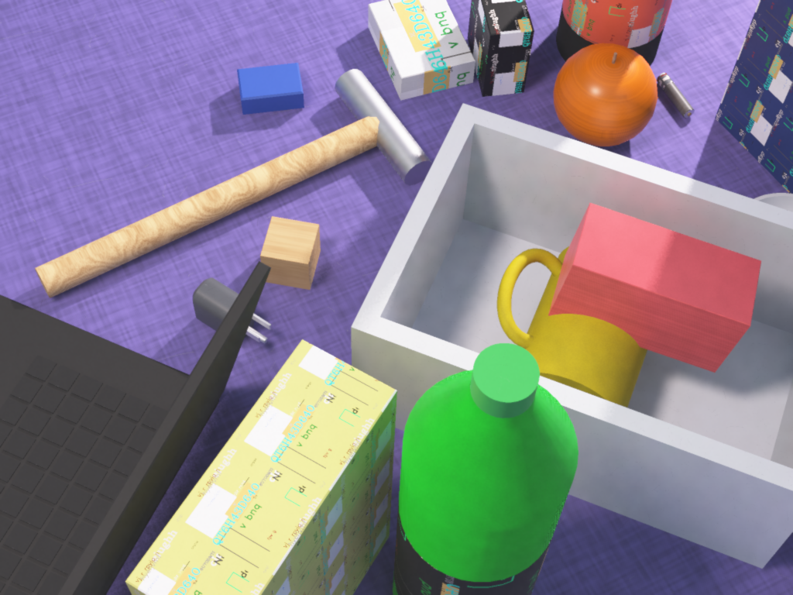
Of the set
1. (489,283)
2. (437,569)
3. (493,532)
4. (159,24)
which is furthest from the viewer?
(159,24)

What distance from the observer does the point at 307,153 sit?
3.198ft

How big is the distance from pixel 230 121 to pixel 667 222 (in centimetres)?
37.1

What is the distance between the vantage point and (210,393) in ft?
2.524

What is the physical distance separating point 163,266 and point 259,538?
38.3cm

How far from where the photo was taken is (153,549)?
0.604m

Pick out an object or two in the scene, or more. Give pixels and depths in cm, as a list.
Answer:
- cube (291,252): 91.3 cm
- bottle (482,479): 58.3 cm

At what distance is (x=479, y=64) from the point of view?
103.5 centimetres

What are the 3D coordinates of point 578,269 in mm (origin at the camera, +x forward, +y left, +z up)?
(796, -117, 18)

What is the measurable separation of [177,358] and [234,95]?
0.251 metres

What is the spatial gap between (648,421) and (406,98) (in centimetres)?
39.9

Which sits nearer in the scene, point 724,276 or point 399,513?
point 399,513

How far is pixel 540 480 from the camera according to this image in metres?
0.591

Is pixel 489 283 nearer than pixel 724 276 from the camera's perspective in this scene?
No

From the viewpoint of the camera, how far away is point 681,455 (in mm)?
752

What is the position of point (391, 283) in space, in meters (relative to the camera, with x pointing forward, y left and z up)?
(0.802, 0.003, 0.009)

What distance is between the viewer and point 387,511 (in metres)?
0.790

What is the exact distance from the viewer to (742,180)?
1.003m
